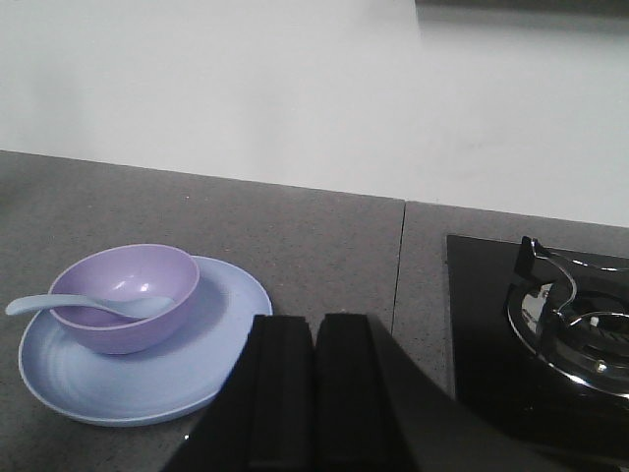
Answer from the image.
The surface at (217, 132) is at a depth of 79.5 centimeters.
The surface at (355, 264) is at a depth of 61.0 centimeters.
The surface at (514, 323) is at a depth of 50.4 centimeters.
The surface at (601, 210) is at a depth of 71.4 centimeters.
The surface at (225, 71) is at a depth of 74.6 centimeters.
